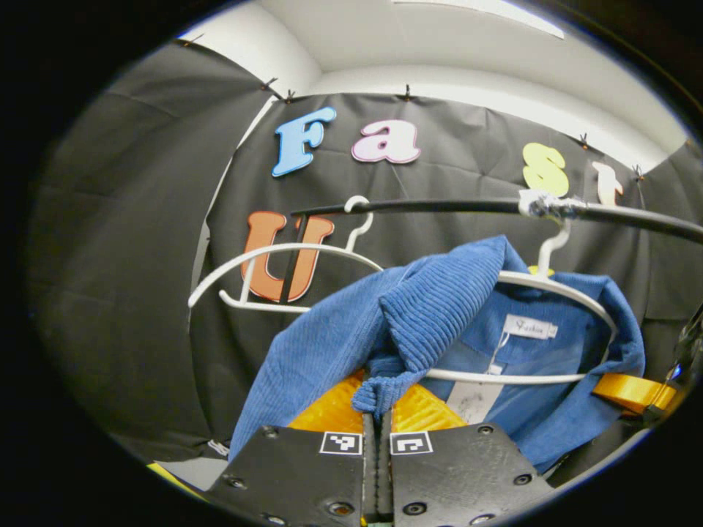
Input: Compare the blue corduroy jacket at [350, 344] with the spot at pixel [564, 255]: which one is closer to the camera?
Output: That's the blue corduroy jacket at [350, 344].
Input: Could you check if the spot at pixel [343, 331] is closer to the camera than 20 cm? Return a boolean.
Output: True
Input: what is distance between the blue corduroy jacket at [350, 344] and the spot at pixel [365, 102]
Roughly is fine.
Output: It comes to 98 cm.
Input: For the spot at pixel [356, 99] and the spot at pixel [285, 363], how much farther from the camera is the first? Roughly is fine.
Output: My estimate is 59 cm.
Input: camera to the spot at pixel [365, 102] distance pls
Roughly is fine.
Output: About 72 cm.
